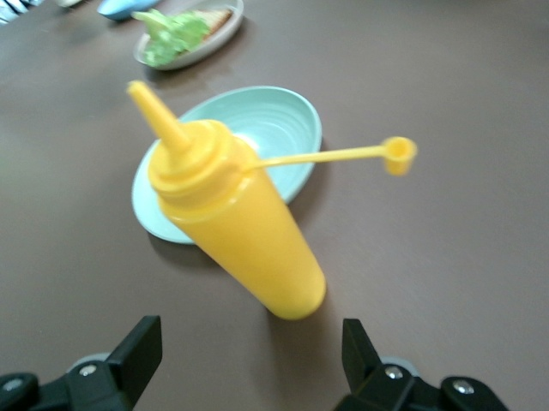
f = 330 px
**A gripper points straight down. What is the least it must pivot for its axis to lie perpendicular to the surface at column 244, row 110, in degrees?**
approx. 26 deg

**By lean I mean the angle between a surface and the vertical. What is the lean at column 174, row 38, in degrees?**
approx. 74 deg

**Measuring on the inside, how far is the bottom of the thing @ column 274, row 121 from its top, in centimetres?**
approx. 2.2 cm

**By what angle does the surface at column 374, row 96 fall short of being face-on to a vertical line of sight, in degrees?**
approx. 0 deg

